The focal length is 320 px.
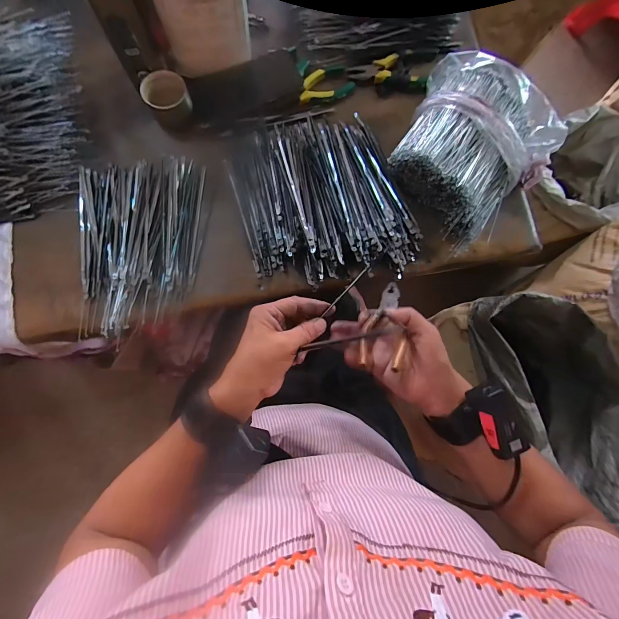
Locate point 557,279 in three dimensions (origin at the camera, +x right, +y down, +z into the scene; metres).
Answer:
(0.584, -0.069, 0.750)

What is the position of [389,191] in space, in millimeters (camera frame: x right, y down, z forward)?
(115, -170, 462)

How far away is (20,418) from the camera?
3.227ft

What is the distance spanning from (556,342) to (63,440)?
4.571 ft

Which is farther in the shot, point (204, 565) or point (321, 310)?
point (321, 310)

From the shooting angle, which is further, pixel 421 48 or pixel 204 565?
pixel 421 48

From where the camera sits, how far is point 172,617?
181mm

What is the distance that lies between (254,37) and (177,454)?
64.4cm

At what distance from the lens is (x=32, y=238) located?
0.460 metres

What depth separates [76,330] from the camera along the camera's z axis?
0.449 metres

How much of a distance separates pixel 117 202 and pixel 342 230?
32.4 cm

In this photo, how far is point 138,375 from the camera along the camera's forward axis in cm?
102.7

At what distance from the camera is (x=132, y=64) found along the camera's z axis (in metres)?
0.447

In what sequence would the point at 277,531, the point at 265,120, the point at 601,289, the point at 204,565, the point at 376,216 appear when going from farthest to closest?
the point at 601,289 > the point at 265,120 > the point at 376,216 > the point at 277,531 > the point at 204,565

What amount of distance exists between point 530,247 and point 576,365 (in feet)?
1.135

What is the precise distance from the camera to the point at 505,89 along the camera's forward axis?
1.458 ft

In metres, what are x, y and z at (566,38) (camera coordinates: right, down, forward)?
(1.150, -1.212, 1.428)

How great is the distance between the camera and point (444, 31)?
0.540 metres

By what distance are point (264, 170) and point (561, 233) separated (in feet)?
2.530

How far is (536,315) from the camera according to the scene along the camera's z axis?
2.036 ft

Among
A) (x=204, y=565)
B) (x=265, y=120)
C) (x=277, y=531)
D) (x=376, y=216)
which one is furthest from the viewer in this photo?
(x=265, y=120)

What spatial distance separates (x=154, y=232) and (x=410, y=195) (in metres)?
0.381

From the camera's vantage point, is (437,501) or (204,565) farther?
(437,501)
